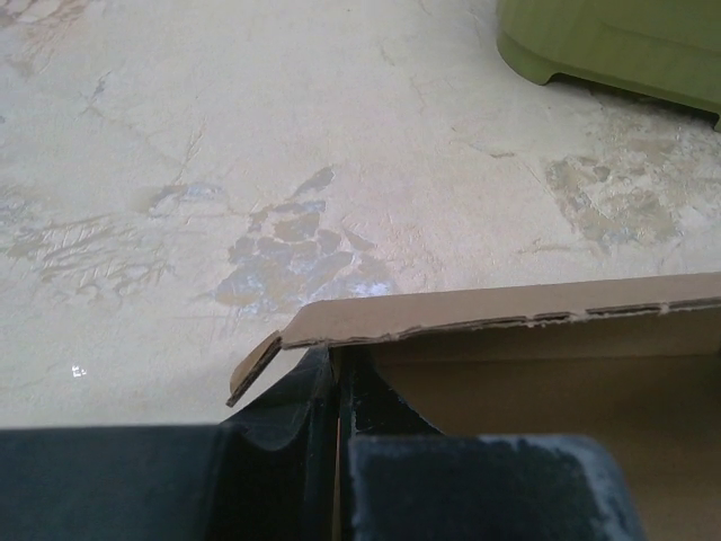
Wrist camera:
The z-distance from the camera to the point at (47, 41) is 35.0 cm.
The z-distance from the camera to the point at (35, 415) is 21.3 cm.
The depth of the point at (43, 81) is 32.7 cm.
